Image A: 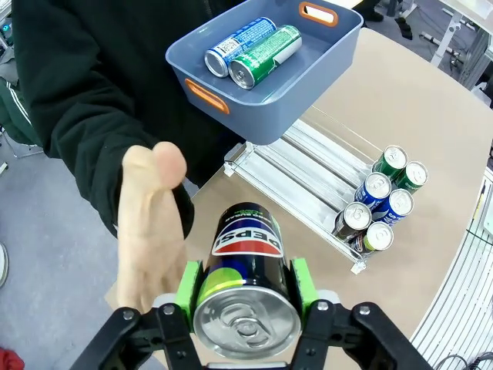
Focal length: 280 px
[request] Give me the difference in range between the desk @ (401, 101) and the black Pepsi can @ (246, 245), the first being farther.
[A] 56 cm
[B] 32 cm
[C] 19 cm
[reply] [A]
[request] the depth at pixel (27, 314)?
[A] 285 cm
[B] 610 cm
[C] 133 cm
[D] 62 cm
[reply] [C]
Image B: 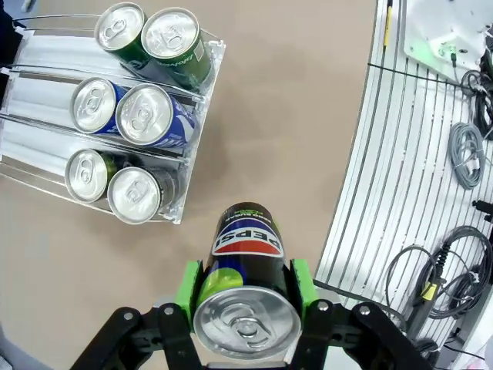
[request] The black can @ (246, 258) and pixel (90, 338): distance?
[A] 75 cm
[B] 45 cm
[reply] [B]
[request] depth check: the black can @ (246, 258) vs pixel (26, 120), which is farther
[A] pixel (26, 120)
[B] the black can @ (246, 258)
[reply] [A]
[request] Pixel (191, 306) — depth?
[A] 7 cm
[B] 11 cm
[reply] [B]
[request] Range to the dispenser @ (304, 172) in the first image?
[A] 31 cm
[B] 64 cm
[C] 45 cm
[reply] [B]
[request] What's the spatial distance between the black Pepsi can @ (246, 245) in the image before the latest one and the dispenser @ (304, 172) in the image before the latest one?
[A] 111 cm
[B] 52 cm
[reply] [B]
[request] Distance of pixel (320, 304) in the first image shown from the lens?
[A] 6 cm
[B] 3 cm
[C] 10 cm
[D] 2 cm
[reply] [C]
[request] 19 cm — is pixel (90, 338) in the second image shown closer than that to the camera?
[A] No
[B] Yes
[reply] [A]
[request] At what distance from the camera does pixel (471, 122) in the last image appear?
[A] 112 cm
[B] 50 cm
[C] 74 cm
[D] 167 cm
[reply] [B]
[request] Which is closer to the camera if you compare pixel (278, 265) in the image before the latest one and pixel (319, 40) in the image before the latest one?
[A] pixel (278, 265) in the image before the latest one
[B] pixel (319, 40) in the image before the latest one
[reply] [A]
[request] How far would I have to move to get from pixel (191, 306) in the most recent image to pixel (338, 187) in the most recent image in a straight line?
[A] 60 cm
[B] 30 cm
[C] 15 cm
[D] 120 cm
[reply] [B]
